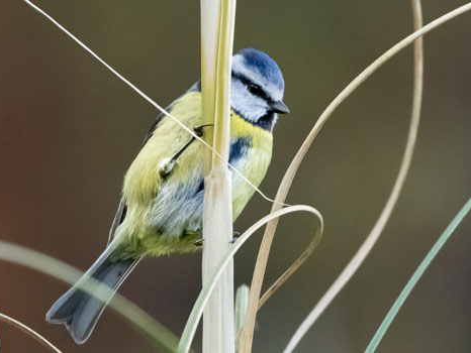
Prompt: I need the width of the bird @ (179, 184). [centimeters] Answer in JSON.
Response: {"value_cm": 4.4}

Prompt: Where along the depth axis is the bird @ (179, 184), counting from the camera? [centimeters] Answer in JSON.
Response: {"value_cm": 44.2}

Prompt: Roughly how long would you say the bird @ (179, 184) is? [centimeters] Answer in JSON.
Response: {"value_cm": 12.6}

